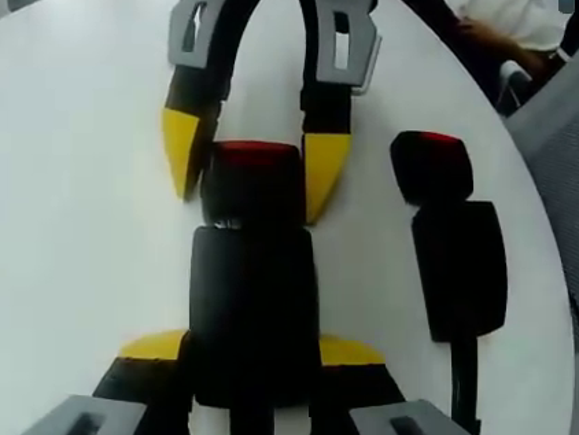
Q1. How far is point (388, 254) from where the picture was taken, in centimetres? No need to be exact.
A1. 15 centimetres

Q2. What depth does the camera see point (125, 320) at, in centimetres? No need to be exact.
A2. 12 centimetres

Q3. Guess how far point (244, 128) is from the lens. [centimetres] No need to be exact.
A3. 18 centimetres

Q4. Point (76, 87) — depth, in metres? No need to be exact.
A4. 0.19 metres

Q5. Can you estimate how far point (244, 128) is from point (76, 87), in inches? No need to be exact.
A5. 7 inches

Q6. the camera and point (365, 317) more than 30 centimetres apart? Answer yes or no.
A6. no

